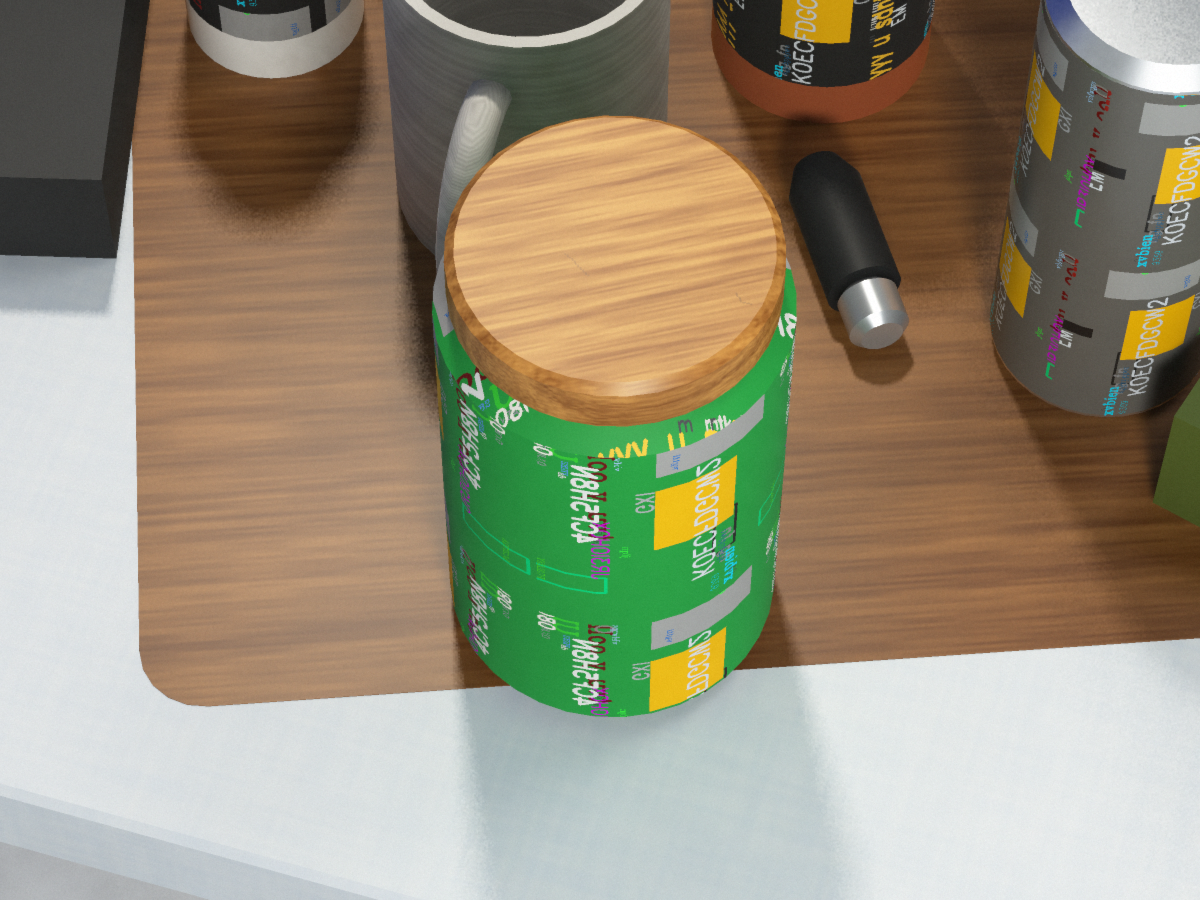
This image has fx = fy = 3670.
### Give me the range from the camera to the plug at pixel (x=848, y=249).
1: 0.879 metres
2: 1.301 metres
1

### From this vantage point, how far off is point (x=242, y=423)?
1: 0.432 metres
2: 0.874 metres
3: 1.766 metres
2

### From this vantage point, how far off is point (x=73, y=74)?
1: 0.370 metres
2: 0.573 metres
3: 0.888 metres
3

